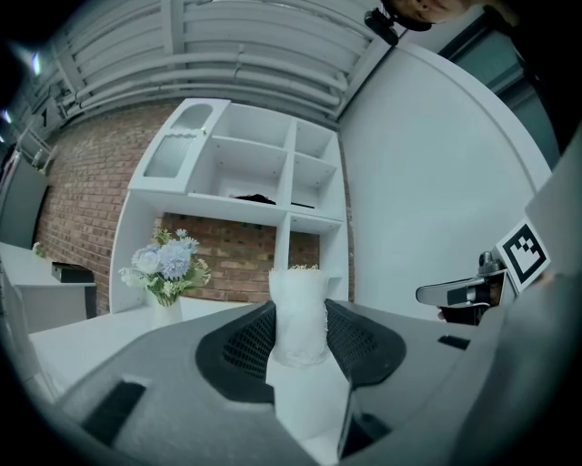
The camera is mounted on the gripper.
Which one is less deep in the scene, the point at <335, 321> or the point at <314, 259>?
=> the point at <335, 321>
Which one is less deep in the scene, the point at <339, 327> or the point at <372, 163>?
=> the point at <339, 327>
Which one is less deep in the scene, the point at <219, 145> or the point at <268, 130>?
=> the point at <219, 145>
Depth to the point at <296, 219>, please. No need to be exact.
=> approximately 0.58 m
